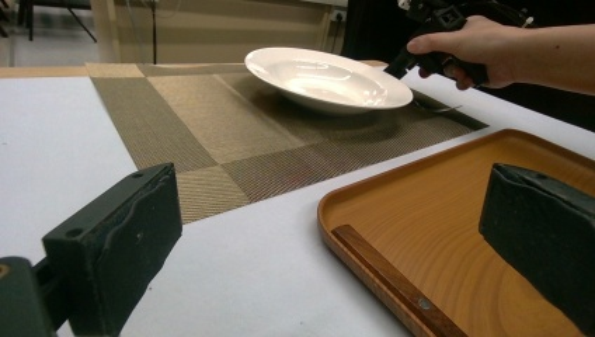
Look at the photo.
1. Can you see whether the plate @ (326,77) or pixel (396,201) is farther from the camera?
plate @ (326,77)
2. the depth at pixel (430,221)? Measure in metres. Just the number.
0.225
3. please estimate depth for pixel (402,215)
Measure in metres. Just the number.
0.225
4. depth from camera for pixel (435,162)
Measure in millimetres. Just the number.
299
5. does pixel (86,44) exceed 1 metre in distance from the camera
Yes.
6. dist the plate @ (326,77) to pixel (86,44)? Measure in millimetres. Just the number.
2817
